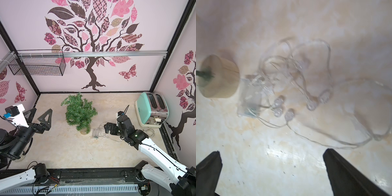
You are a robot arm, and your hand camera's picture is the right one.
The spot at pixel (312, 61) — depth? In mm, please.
211 mm

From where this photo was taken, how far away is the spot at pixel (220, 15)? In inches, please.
11.4 in

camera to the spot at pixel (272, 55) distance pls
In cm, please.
23.4 cm

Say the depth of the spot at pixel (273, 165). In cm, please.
22.3 cm

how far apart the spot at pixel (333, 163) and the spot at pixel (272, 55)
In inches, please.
8.2 in

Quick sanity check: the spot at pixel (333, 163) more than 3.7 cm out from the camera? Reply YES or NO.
YES

